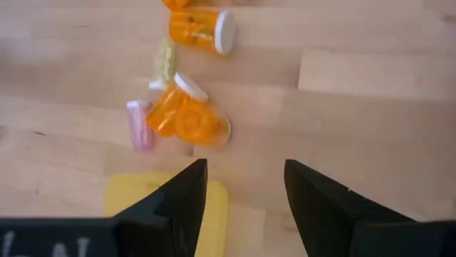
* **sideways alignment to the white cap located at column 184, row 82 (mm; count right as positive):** -57
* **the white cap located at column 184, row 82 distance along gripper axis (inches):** 6.0
